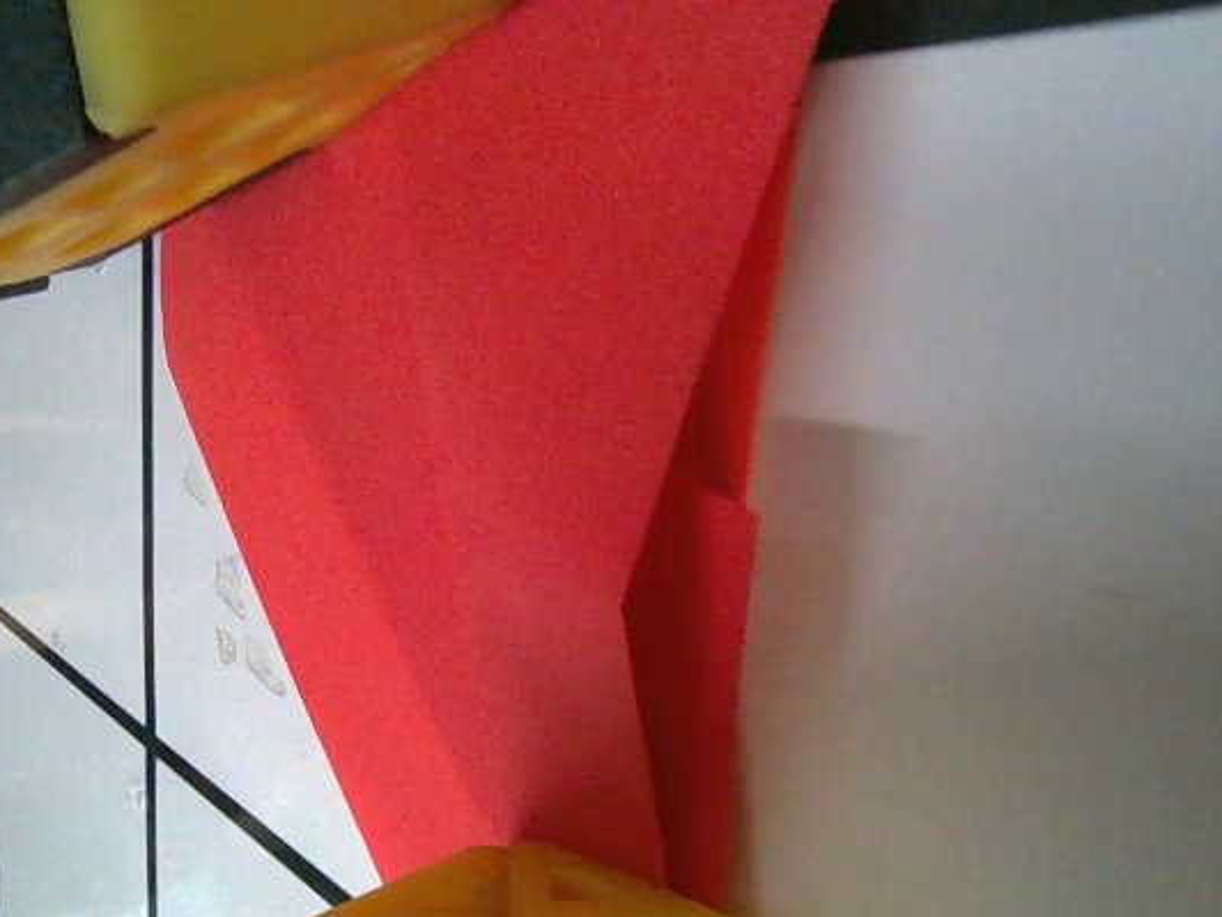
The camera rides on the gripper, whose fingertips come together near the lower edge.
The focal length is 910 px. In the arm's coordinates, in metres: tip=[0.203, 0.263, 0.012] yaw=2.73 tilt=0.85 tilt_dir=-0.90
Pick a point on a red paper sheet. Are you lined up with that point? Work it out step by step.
Red paper sheet: pixel (439, 332)
Going straight down, the gripper lands at: (539, 881)
Offset right in the image ≈ -0.006 m
Offset up in the image ≈ 0.057 m
Image right, in the arm's axes = (cos(yaw), sin(yaw)) = (cos(2.73), sin(2.73)) = (-0.916, 0.400)
Image up, in the arm's axes = (-sin(yaw), cos(yaw)) = (-0.400, -0.916)
Move = offset right * image right + offset up * image up = -0.006 * (-0.916, 0.400) + 0.057 * (-0.400, -0.916) = (-0.017, -0.055) m
New position = tip + move = (0.203, 0.263) + (-0.017, -0.055) = (0.186, 0.208) m
Length of the move = sqrt((-0.017)^2 + (-0.055)^2) = 0.058 m
Lined up (within 0.02 m)? 0.058 >= 0.02, so no
